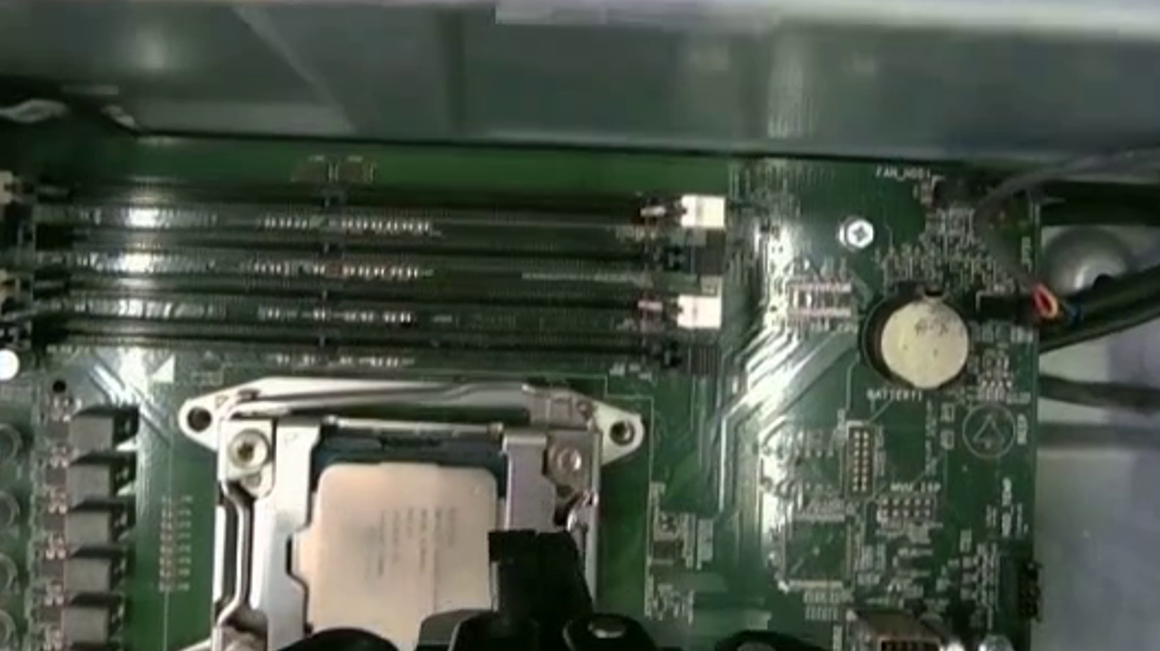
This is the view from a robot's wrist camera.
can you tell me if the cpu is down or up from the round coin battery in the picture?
down

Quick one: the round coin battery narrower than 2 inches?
yes

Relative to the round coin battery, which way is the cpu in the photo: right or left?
left

